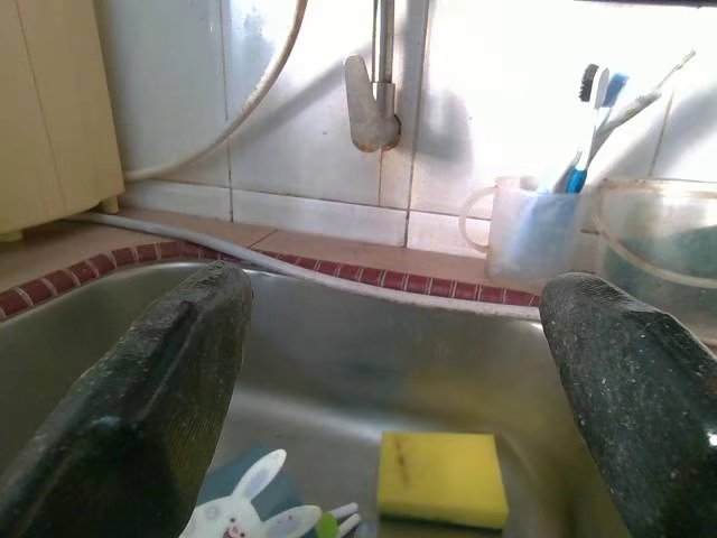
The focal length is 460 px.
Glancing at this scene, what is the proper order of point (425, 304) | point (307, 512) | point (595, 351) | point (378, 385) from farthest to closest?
point (378, 385)
point (425, 304)
point (307, 512)
point (595, 351)

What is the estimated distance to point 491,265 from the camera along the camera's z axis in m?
0.360

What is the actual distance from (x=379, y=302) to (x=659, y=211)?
194mm

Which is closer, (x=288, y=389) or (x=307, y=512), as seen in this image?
(x=307, y=512)

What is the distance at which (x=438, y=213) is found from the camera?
409mm

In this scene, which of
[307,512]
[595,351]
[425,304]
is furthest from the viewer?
[425,304]

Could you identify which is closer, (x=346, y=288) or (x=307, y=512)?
(x=307, y=512)

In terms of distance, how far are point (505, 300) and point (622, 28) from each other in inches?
8.42

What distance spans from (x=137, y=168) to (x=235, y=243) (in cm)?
17.6

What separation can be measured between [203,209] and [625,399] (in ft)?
1.514

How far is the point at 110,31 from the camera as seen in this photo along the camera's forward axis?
1.444 feet

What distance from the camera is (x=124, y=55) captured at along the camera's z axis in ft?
1.457

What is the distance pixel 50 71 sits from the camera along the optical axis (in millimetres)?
372

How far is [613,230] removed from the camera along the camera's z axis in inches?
11.26

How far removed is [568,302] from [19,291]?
352 millimetres

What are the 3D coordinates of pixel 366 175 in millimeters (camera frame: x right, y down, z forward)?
(10, -81, 416)

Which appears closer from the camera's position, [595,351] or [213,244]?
[595,351]

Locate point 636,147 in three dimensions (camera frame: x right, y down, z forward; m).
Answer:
(0.218, -0.090, 0.345)

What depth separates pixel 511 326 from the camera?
322 millimetres

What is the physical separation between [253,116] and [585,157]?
0.950 ft

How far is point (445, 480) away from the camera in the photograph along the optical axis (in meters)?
0.335

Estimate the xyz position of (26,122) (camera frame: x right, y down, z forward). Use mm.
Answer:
(-259, -111, 354)

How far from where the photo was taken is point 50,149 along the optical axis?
37.8cm
